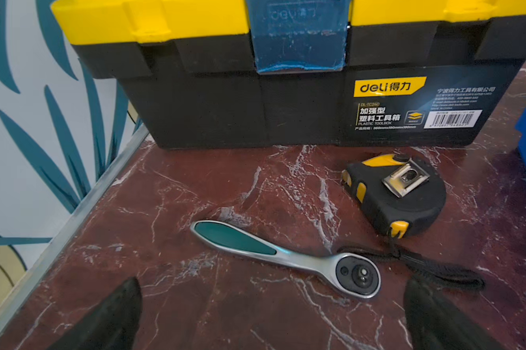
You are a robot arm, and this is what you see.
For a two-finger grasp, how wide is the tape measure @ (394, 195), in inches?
2.6 in, roughly.

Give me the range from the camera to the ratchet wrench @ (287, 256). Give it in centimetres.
Looks like 20.3 cm.

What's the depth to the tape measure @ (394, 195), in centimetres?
Maybe 20.0 cm.

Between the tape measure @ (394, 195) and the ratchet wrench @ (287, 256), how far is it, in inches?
Estimated: 3.6 in.

